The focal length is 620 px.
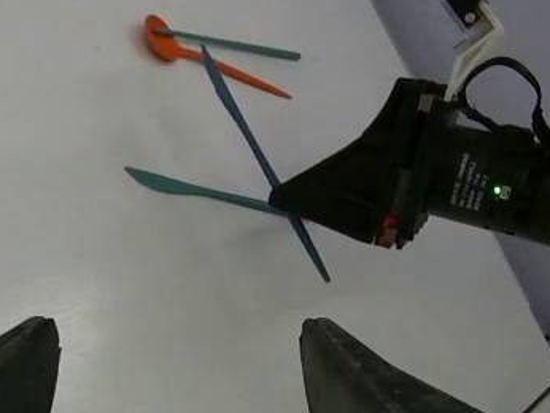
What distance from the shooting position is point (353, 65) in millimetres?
746

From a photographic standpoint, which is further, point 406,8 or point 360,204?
point 406,8

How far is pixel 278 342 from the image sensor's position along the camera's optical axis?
487 millimetres

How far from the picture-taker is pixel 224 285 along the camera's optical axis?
1.562 feet

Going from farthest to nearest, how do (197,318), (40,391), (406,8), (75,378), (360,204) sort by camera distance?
(406,8) > (197,318) > (360,204) > (75,378) > (40,391)

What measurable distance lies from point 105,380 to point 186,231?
139 millimetres

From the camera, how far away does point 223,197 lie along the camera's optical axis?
0.512 metres

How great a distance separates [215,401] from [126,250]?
123mm

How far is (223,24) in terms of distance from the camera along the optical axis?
0.617 metres

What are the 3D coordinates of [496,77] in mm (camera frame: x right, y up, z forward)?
(273, 159, 823)

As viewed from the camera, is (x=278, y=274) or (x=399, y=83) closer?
(x=399, y=83)

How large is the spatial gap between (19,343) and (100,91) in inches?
15.44

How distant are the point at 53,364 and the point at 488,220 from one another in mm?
292

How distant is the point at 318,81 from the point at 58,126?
0.325 meters

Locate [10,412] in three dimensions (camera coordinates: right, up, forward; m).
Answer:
(-0.049, -0.038, 0.107)

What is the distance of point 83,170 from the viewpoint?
0.436 m

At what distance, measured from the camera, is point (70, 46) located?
0.479m

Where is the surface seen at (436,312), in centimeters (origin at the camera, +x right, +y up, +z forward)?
(16.3, -10.8, 64.8)

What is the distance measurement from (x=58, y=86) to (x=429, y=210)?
0.910 feet

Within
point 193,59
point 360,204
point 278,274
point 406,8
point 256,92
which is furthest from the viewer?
point 406,8

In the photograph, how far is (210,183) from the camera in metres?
0.513

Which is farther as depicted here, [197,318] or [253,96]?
[253,96]

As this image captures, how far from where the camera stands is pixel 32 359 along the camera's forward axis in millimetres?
122
